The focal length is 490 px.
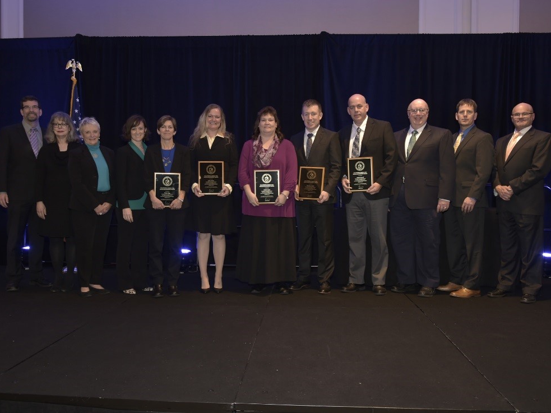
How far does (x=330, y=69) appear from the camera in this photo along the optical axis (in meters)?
6.30

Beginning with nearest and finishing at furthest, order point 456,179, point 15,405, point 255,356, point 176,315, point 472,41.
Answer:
1. point 15,405
2. point 255,356
3. point 176,315
4. point 456,179
5. point 472,41

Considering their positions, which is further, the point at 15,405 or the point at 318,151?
the point at 318,151

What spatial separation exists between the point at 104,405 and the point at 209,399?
496 mm

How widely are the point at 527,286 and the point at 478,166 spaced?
1136 mm

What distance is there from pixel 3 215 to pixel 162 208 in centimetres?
351

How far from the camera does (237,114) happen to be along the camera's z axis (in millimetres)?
6418

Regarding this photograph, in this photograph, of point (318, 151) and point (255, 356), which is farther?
point (318, 151)

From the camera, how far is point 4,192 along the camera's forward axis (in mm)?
4676

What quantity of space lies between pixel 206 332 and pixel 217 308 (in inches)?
26.8

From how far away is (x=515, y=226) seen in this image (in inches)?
175

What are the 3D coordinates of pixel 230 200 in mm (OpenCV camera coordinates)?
(-412, -56, 4457)

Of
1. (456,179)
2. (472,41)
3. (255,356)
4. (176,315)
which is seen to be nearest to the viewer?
(255,356)

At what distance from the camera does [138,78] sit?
21.3 feet

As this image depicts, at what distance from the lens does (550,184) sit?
6.09 meters

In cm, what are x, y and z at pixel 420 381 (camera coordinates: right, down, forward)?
(74, 89, 250)

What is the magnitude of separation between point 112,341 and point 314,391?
144 cm

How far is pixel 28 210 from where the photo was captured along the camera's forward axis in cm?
477

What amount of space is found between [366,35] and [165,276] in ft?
12.9

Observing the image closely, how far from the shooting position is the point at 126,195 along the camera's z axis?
14.4ft

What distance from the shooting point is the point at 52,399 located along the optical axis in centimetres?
233

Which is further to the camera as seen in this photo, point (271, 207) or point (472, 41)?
point (472, 41)

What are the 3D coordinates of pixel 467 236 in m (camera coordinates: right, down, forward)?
(1.74, 0.27, 4.47)
